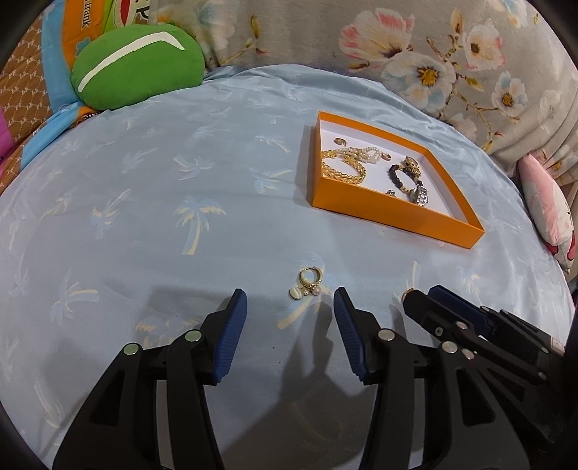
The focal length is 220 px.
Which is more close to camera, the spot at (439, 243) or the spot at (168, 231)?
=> the spot at (168, 231)
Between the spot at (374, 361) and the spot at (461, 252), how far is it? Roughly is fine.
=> 213 millimetres
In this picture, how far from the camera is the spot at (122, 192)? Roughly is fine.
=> 165 millimetres
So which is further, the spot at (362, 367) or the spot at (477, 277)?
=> the spot at (477, 277)
